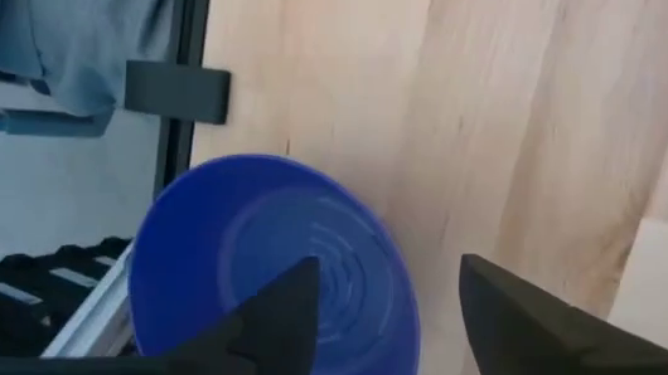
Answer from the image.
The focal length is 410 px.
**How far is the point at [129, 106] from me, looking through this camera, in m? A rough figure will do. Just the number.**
0.21

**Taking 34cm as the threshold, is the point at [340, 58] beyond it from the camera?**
No.

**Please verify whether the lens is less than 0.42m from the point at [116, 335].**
Yes.

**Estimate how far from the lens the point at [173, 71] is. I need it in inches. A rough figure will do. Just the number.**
8

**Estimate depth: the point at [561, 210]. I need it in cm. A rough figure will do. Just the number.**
15

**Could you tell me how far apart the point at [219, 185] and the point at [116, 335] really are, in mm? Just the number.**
94

